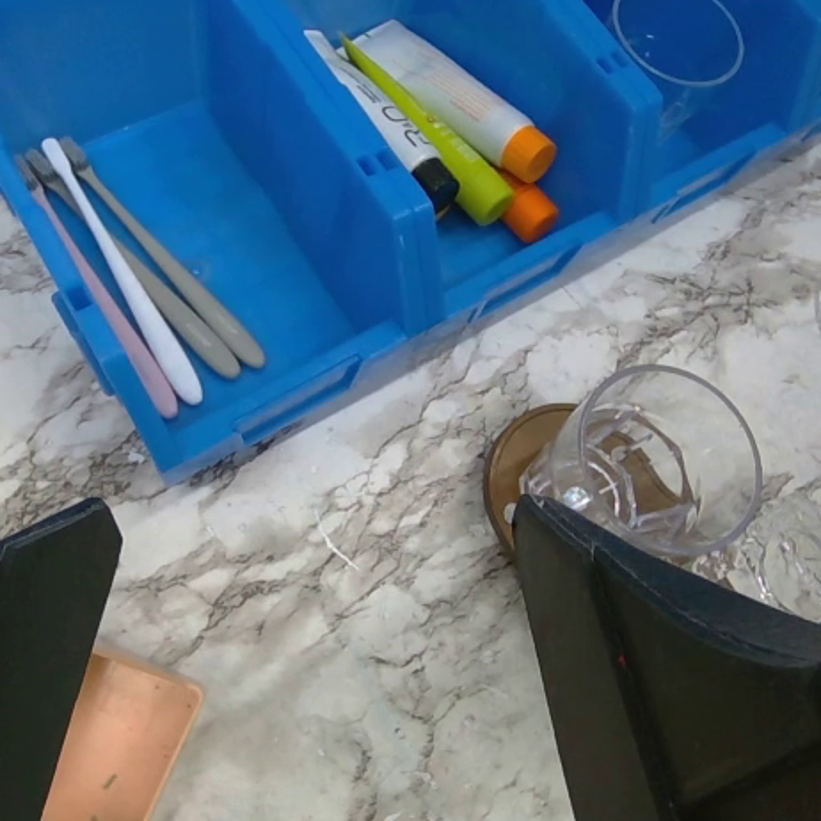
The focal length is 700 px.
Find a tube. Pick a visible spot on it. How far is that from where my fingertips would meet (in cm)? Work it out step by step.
Where the fingertips would meet: at (313, 512), depth ≈ 14.9 cm
Tube: at (505, 135), depth ≈ 40.6 cm
Ahead = object depth - fingertip depth = 40.6 - 14.9 = 25.7 cm
Right of the fingertips ≈ 10.0 cm
Down from the fingertips ≈ -18.8 cm
Total distance = √(ahead² + right² + down²) = √(25.7² + 10.0² + (-18.8)²) = 33.4 cm
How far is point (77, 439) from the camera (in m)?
0.37
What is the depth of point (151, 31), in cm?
38.4
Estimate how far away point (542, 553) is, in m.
0.13
